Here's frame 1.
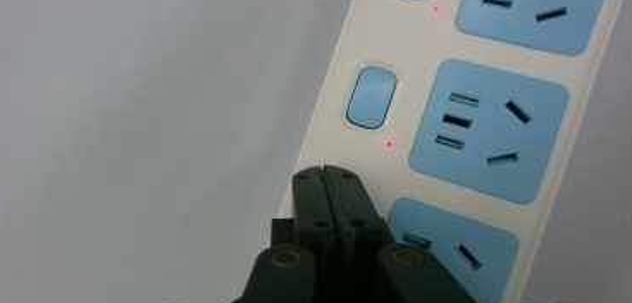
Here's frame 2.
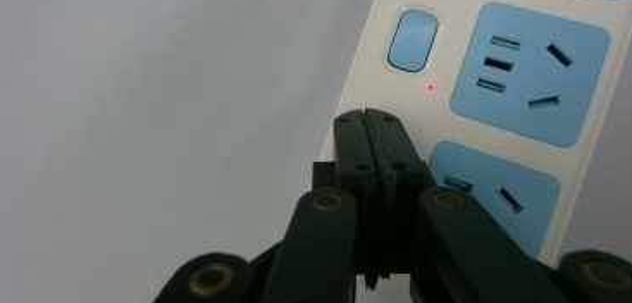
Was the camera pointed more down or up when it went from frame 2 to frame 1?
up
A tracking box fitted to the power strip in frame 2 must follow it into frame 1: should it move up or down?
down
